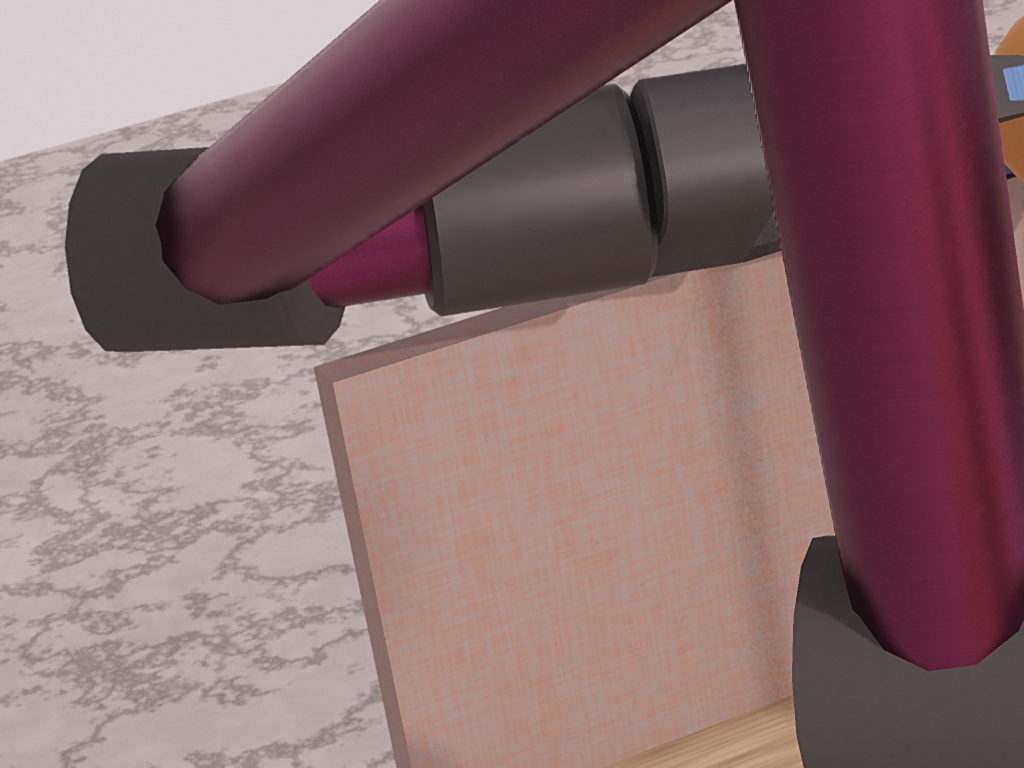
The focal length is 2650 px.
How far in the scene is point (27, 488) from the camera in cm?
350.8

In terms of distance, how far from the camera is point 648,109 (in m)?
0.866

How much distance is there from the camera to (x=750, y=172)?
86.5cm

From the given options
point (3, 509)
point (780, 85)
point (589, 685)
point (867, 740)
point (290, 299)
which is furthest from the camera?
point (3, 509)

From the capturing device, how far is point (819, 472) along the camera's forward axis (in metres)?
1.031

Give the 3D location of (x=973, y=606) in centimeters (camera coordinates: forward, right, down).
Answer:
(63.2, 11.0, 5.3)

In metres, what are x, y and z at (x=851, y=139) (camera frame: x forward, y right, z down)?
(0.562, 0.072, -0.052)

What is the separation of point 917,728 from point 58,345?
3442 mm

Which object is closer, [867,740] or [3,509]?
[867,740]

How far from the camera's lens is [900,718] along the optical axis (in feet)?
2.127

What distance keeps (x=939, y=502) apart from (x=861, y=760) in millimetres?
80

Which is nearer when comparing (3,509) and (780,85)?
(780,85)

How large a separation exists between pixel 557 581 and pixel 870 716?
1.158ft

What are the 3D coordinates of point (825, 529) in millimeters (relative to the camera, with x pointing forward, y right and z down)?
(1040, 123, 57)

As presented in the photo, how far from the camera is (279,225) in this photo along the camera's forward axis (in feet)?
2.580

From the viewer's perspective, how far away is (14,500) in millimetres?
3478

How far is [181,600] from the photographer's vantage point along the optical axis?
3122 millimetres

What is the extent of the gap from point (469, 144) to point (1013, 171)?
0.993 feet

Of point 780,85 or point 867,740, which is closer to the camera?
point 780,85

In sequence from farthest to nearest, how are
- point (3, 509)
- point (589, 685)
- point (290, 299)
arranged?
1. point (3, 509)
2. point (589, 685)
3. point (290, 299)

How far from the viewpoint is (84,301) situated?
87.6 centimetres

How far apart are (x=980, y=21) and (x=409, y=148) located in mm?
190

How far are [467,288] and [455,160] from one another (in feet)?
0.569
